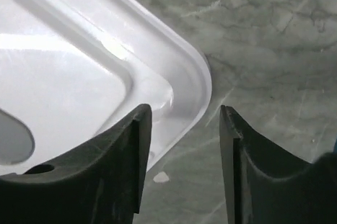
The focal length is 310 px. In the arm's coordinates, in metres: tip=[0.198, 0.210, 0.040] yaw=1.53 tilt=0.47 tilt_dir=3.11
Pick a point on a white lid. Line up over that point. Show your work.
White lid: pixel (30, 32)
Going straight down, the gripper lands at: (188, 84)
Gap right in the picture ~ -0.083 m
Gap up in the picture ~ 0.032 m
Picture right, in the arm's axes = (cos(yaw), sin(yaw)) = (cos(1.53), sin(1.53)) = (0.041, 0.999)
Picture up, in the arm's axes = (-sin(yaw), cos(yaw)) = (-0.999, 0.041)
Move = gap right * picture right + gap up * picture up = -0.083 * (0.041, 0.999) + 0.032 * (-0.999, 0.041) = (-0.035, -0.082) m
Target = tip + move = (0.198, 0.210) + (-0.035, -0.082) = (0.163, 0.128) m
Distance to move = sqrt((-0.035)**2 + (-0.082)**2) = 0.089 m
Lined up before moving (within 0.02 m)? 0.089 >= 0.02, so no
